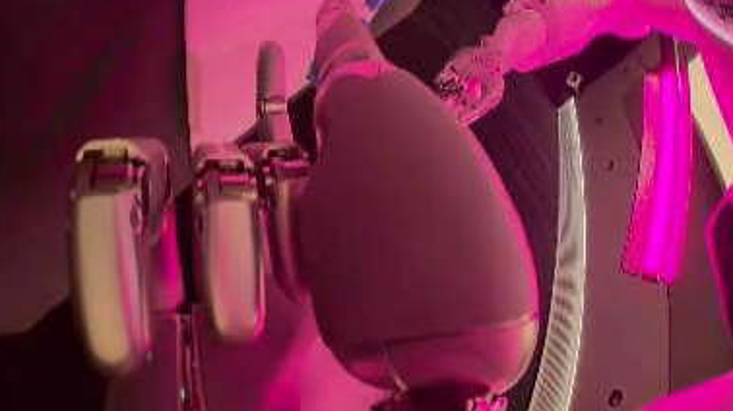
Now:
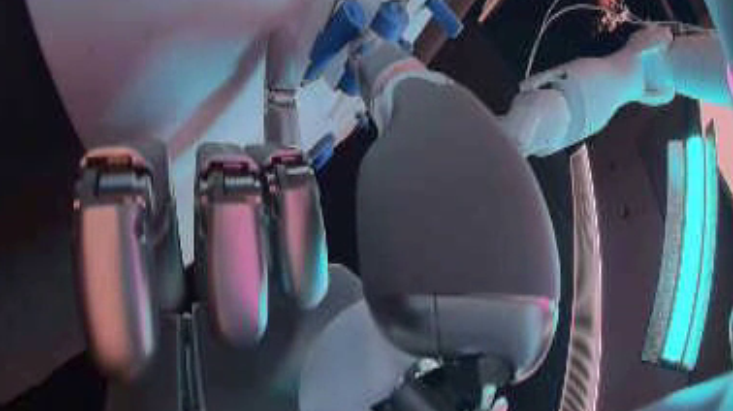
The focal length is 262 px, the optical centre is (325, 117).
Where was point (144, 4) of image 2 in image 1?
out of view
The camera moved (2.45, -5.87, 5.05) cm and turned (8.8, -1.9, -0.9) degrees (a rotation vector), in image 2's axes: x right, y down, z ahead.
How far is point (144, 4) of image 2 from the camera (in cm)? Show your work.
In image 1: out of view, so can't triangulate
Depth by eye ≈ 6.6 cm
